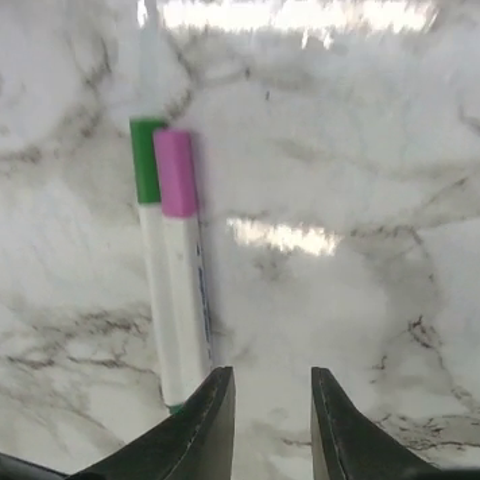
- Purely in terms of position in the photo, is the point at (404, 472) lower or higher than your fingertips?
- The point at (404, 472) is lower in the photo.
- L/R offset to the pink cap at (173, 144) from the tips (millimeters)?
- 36 millimeters to the left to line up with the pink cap at (173, 144).
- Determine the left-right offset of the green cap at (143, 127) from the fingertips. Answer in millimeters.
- 47 millimeters to the left, roughly.
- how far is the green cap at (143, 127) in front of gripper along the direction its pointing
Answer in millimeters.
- Approx. 90 millimeters.
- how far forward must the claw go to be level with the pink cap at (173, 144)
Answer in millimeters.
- 83 millimeters.
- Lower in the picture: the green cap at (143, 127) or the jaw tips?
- The jaw tips are lower in the picture.
